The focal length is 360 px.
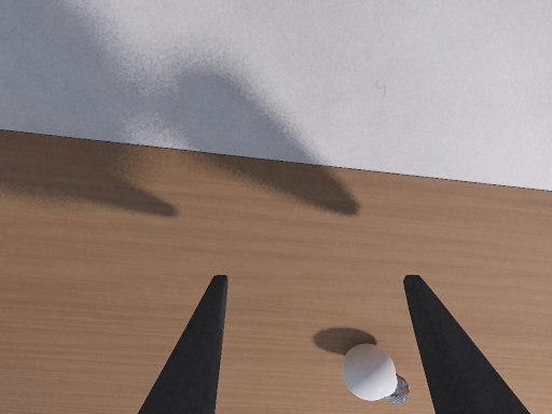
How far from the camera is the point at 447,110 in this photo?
0.392 ft

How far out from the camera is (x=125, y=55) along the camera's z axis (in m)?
0.108

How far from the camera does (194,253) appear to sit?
0.167 metres

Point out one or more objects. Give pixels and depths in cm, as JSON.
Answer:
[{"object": "bulb", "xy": [373, 374], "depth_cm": 19.9}]

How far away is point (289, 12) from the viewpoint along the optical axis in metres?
0.100

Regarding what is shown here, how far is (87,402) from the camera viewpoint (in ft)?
0.946

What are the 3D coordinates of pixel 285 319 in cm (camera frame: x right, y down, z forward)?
(0.5, 6.4, 20.5)

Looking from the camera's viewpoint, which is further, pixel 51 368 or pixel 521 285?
pixel 51 368

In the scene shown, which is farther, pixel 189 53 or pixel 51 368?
pixel 51 368

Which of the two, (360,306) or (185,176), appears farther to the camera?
(360,306)

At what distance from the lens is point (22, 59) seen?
0.109 m

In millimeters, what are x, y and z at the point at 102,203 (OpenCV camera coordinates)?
(-70, -2, 147)

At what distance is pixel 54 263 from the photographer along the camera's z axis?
0.172m

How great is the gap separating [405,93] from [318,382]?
219 millimetres

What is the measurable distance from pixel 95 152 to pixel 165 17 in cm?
5.6

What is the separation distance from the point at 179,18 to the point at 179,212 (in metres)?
0.075

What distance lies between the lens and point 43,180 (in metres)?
0.139

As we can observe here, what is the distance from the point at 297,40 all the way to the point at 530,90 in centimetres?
7.6
